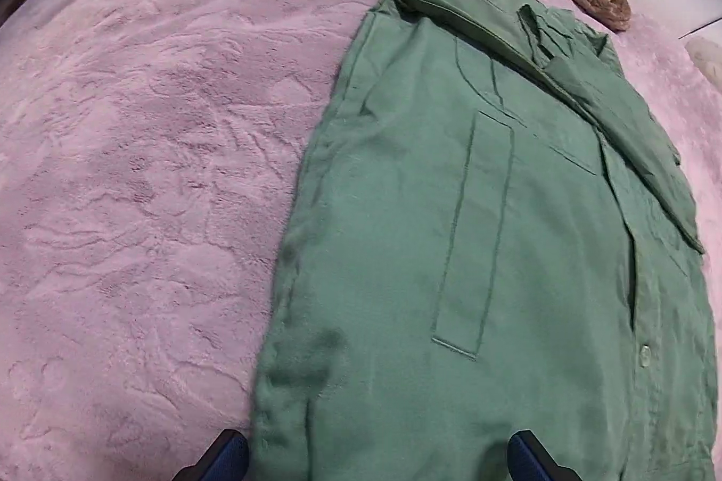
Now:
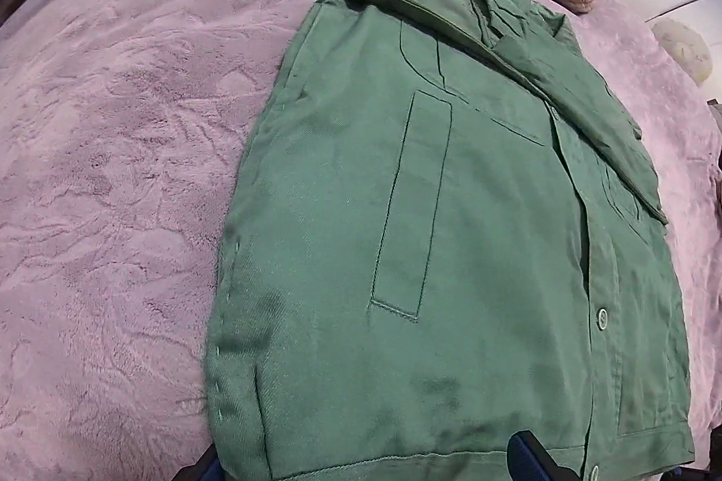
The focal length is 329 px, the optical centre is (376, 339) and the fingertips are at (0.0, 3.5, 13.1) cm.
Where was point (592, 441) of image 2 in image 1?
[626, 479]
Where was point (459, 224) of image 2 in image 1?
[519, 257]
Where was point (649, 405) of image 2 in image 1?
[679, 441]
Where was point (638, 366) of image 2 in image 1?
[673, 402]
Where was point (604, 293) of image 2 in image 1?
[647, 329]
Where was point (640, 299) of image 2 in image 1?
[679, 334]
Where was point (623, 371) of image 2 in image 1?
[659, 408]
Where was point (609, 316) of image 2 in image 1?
[651, 353]
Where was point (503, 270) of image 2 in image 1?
[558, 306]
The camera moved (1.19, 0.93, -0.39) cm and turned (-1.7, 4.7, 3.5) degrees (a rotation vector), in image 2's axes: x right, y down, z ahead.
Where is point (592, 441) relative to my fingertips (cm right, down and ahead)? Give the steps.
In image 1: (626, 479)
Lens distortion: too large to triangulate
Depth by eye ≈ 16.6 cm
Right of the camera ≈ 13.5 cm
Down from the camera ≈ 6.4 cm
From the fingertips = (right, down, depth) - fingertips = (13.5, 6.4, 16.6) - (0.0, 3.5, 13.1) = (13.5, 2.9, 3.5) cm
Between the fingers? no
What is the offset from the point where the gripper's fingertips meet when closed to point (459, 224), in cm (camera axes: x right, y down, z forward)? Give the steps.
In image 1: (519, 257)
Lens distortion: too large to triangulate
Depth by eye ≈ 13.6 cm
Right of the camera ≈ 3.7 cm
Down from the camera ≈ -5.1 cm
From the fingertips = (right, down, depth) - fingertips = (3.7, -5.1, 13.6) - (0.0, 3.5, 13.1) = (3.7, -8.6, 0.5) cm
Between the fingers? no
